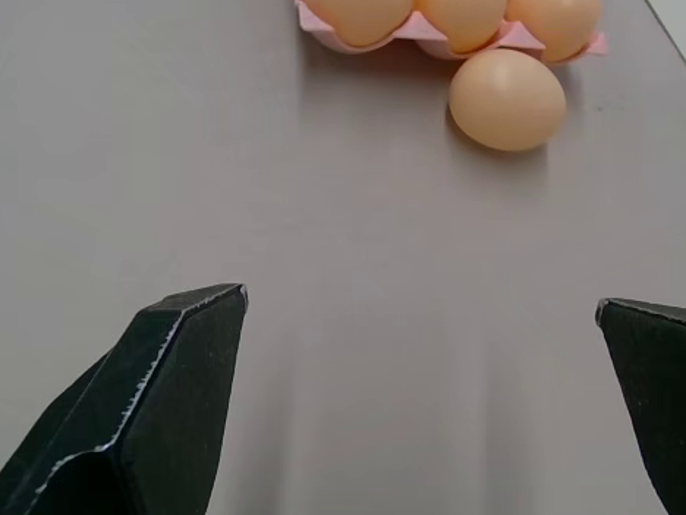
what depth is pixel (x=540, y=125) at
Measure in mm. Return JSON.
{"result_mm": 217}
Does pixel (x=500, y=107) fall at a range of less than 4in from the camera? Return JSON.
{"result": false}
